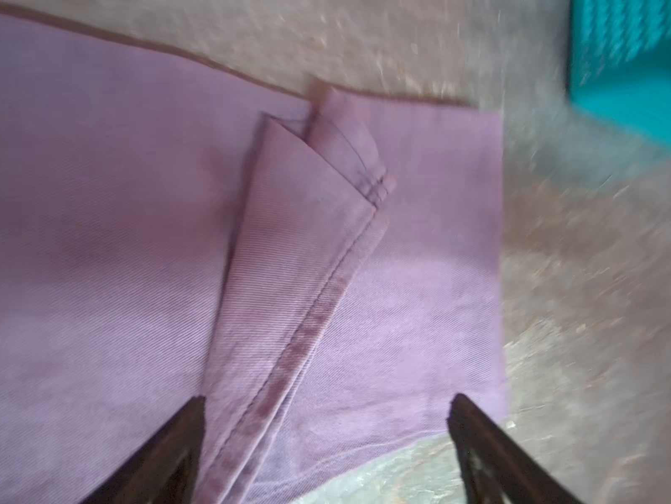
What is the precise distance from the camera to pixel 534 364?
294 millimetres

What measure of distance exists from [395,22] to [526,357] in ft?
1.022

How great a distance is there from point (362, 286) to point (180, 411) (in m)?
0.136

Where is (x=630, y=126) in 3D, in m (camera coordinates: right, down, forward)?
(0.345, -0.138, 0.339)

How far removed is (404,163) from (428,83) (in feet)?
0.227

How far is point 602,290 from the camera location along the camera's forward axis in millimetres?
345

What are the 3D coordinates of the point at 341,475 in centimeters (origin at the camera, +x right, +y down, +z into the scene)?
(0.4, 15.0, 20.4)

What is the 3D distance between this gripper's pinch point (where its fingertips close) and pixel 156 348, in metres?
0.112

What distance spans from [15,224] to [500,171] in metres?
0.345

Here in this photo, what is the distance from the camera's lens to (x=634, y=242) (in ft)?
1.220

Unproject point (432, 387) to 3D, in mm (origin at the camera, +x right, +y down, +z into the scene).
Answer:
(79, 103, 234)

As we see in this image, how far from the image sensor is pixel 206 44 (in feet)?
0.546

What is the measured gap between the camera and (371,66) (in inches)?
8.36

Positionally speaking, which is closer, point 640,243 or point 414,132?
point 414,132

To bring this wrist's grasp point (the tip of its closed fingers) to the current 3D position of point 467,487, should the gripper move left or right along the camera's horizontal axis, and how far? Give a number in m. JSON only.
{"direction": "right", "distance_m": 0.042}

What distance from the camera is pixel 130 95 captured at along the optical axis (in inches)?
5.92

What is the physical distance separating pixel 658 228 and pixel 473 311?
358 mm

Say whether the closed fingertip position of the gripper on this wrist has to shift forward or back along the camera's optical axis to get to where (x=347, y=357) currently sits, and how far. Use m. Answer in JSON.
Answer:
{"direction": "forward", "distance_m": 0.101}

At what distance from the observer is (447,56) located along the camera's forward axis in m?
0.243

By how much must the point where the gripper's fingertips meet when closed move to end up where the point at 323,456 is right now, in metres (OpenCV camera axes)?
(-0.006, 0.082, 0.100)

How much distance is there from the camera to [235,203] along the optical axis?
17.1cm

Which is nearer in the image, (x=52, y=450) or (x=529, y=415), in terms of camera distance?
(x=52, y=450)

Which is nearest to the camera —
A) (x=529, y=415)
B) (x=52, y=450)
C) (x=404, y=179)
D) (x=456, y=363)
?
(x=52, y=450)

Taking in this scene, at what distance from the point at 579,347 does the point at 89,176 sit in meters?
0.465

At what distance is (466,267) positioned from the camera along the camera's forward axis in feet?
0.818

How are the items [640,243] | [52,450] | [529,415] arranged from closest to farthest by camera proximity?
1. [52,450]
2. [529,415]
3. [640,243]

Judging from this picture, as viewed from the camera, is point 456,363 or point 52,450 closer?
point 52,450
